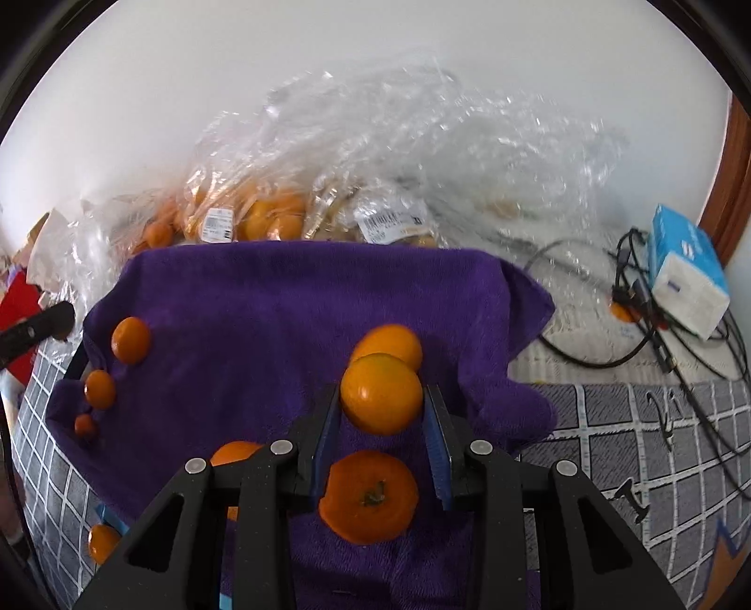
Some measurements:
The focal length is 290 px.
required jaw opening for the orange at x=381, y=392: 1.2 in
